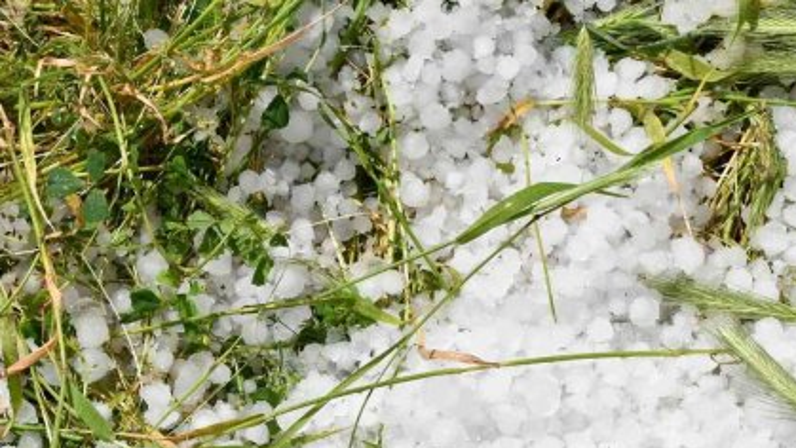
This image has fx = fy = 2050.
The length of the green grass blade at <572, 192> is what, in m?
0.120
